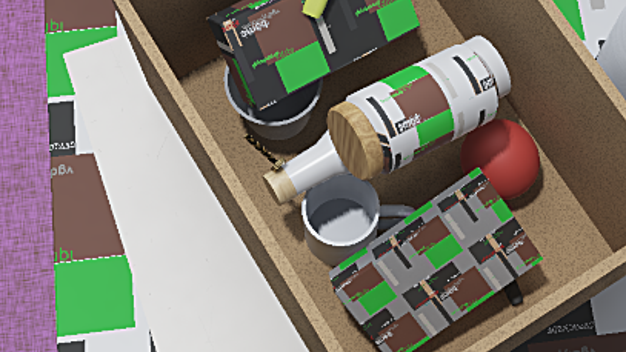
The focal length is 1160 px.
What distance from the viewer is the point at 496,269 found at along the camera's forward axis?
39.81 inches

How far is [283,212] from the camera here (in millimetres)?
1104

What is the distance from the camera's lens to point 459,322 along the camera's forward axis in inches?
42.17

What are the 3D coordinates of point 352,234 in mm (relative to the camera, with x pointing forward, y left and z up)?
(1092, -38, -55)

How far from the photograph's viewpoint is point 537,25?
0.956 meters

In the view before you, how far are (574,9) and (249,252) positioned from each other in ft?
1.341

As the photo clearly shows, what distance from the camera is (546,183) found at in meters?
1.106

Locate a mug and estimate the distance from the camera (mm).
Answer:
[345,217], 1097 mm

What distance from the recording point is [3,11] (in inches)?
82.09

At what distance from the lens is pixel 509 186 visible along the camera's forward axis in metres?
1.046

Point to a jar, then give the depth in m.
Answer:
(412, 112), 0.914 m

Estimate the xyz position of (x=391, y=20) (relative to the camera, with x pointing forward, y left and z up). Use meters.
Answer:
(1.031, -0.070, 0.139)

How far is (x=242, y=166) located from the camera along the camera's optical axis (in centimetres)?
111.7
